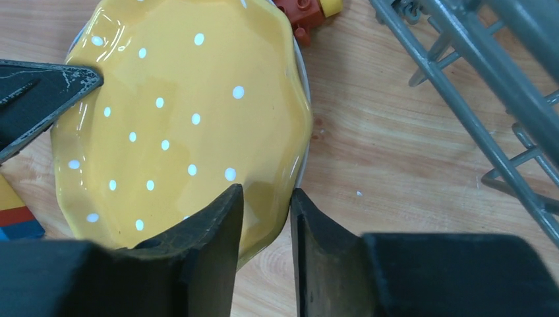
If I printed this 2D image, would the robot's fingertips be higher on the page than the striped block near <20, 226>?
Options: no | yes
yes

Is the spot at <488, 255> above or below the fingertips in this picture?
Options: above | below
below

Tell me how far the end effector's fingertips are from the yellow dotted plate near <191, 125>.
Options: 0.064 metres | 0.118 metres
0.064 metres

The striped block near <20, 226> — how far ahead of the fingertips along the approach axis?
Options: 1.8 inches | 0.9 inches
1.8 inches

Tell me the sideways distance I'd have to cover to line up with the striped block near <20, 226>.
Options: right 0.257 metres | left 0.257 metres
left 0.257 metres

